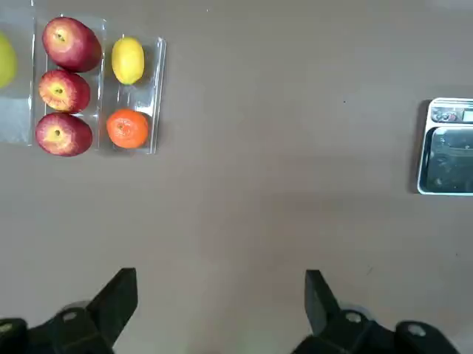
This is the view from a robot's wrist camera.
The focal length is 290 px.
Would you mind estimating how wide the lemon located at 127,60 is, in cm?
around 5.8 centimeters

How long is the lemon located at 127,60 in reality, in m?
around 0.082 meters

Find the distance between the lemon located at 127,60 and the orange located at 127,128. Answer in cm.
around 12.0 centimeters

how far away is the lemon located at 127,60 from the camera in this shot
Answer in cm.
around 50.1 centimeters

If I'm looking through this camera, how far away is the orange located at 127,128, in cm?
around 52.4 centimeters

